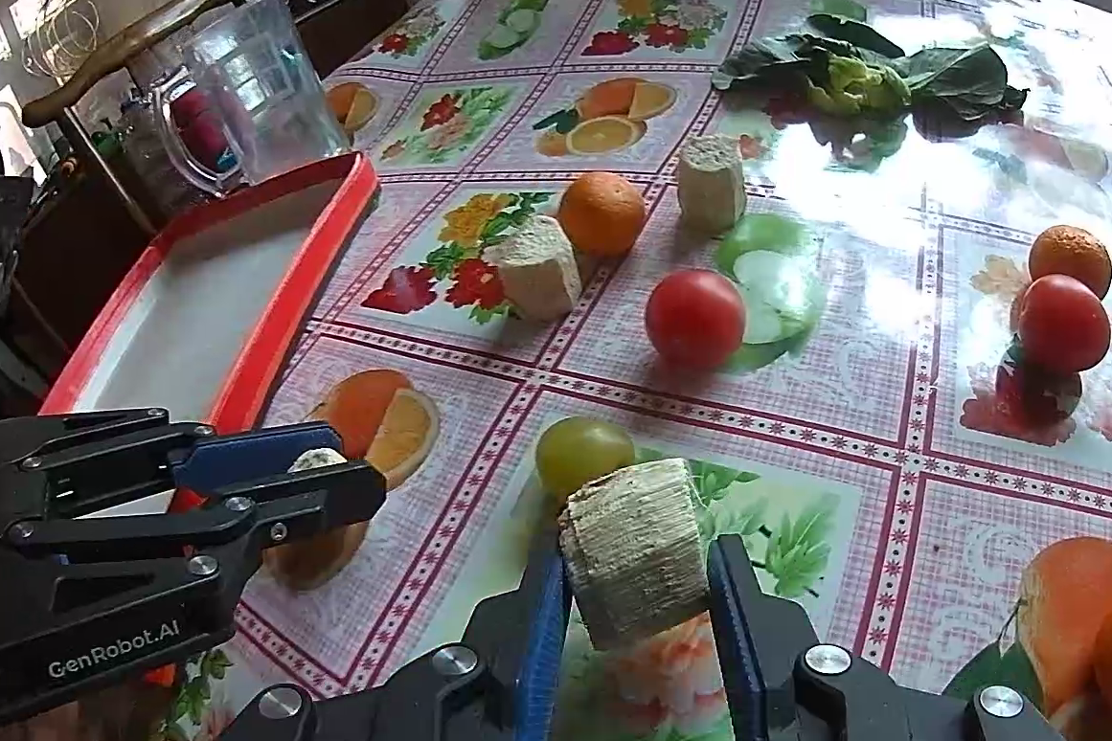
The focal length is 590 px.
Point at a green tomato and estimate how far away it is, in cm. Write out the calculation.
Pixel: (583, 454)
Edges: (538, 474), (621, 428)
Span in pixels = √((621 - 538)² + (474 - 428)²) = 95 px
Physical span ≈ 2.6 cm
Depth = focal length · physical span / span in pixels = 590 · 2.6 / 95 = 16.1 cm
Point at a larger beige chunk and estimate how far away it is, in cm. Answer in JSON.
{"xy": [635, 560], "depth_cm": 10.7}
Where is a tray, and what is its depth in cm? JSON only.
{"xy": [217, 303], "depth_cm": 28.2}
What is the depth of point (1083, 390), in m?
0.155
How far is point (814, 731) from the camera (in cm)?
6.6
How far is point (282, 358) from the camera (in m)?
0.225
